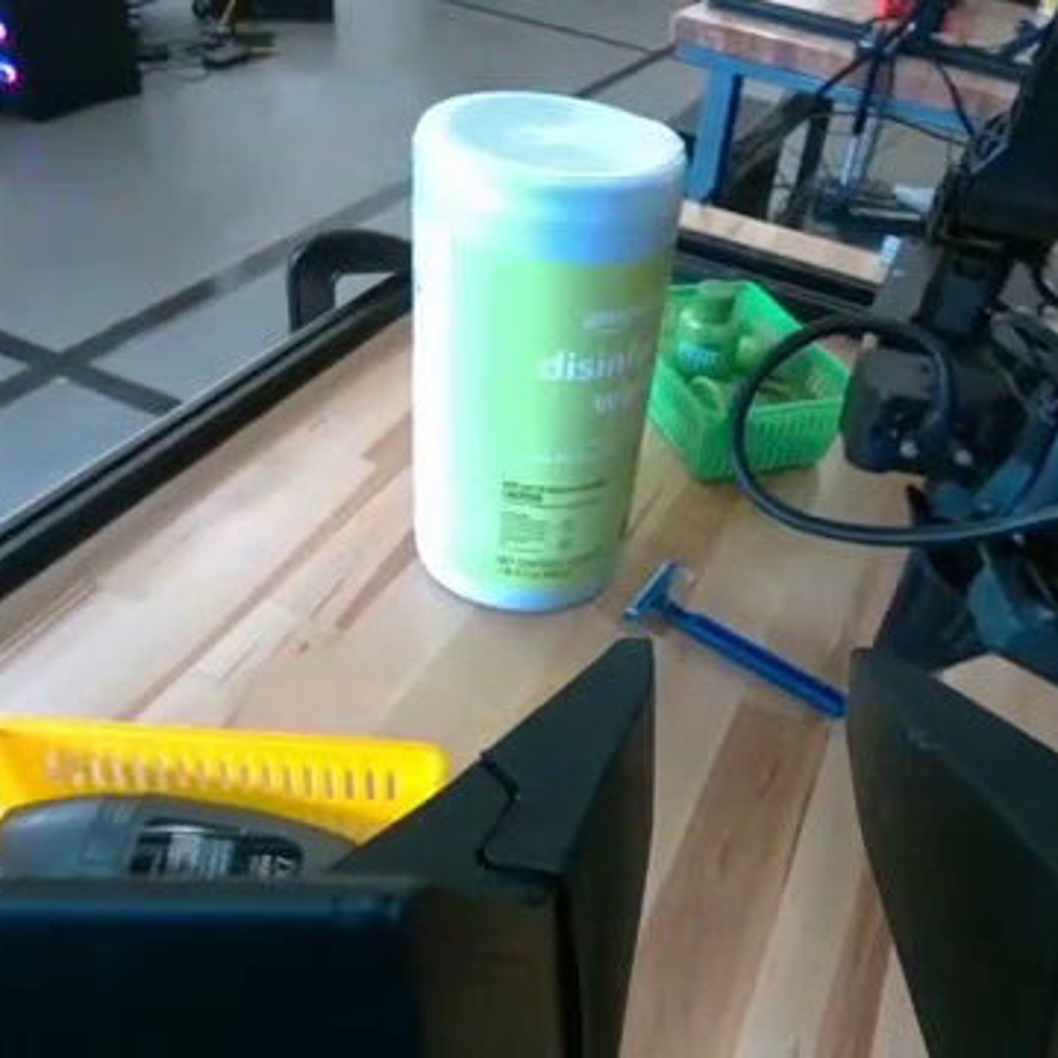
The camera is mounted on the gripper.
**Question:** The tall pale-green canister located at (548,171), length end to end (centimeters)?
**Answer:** 22.4

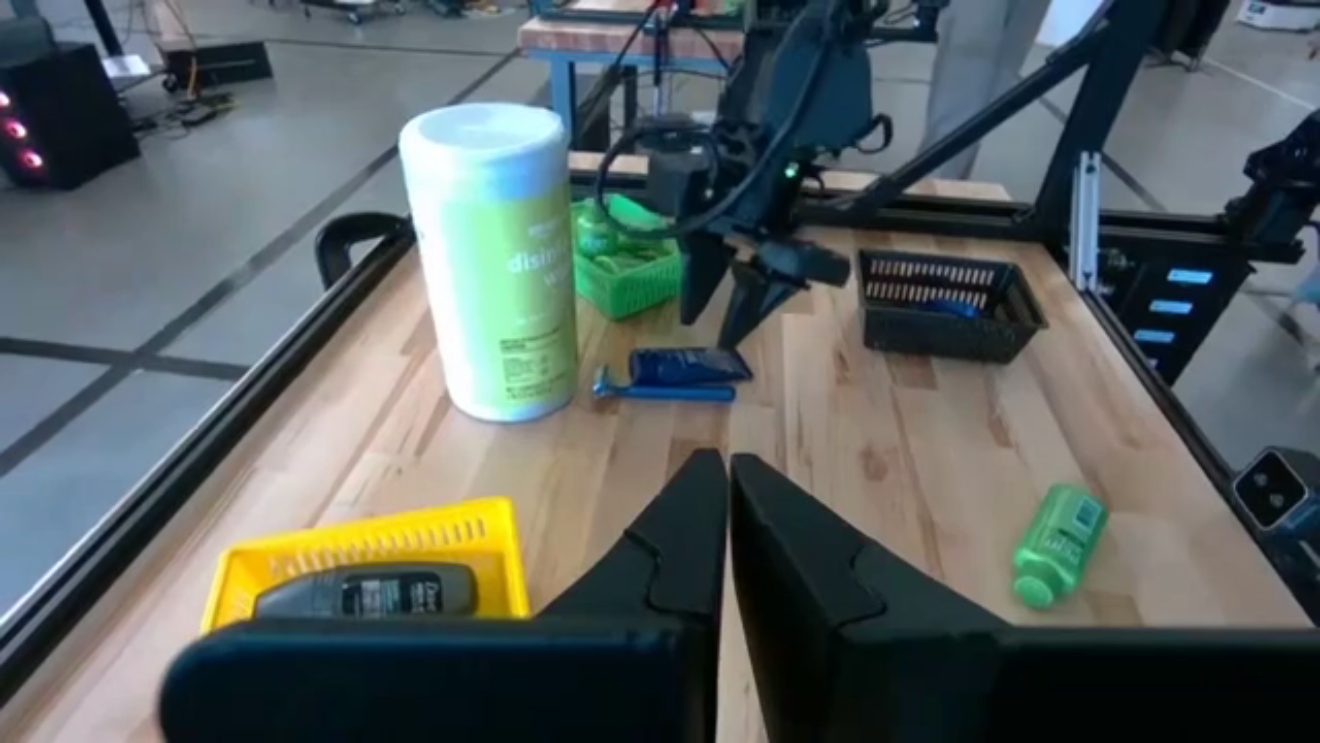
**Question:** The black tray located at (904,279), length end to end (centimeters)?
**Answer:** 16.5

